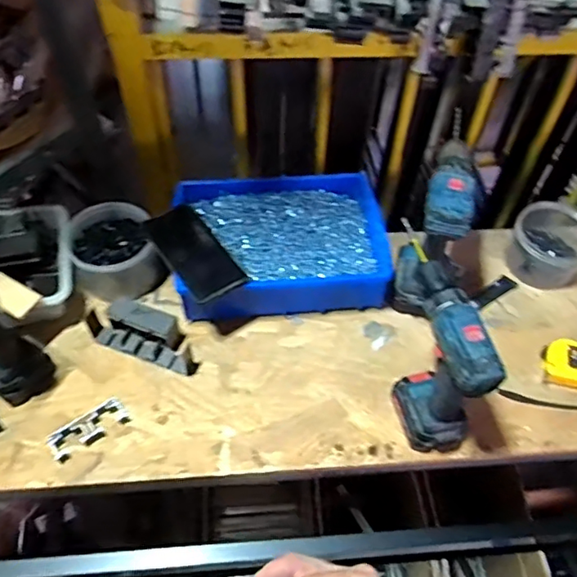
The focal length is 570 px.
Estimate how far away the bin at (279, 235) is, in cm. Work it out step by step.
Edge pixels: (173, 276), (393, 266)
True size ≈ 32.2 cm
Size in pixels = √((393 − 173)² + (276 − 266)²) = 220 px
Depth = focal length × true size / size in pixels = 570 × 32.2 / 220 = 83.4 cm
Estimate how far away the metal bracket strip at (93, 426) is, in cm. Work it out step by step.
Edge pixels: (50, 452), (124, 406)
True size ≈ 10.6 cm
Size in pixels = √((124 − 50)² + (452 − 406)²) = 87 px
Depth = focal length × true size / size in pixels = 570 × 10.6 / 87 = 69.4 cm
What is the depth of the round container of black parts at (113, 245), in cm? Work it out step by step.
Edge pixels: (113, 201), (113, 301)
True size ≈ 14.1 cm
Size in pixels = 301 − 201 = 100 px
Depth = focal length × true size / size in pixels = 570 × 14.1 / 100 = 80.4 cm
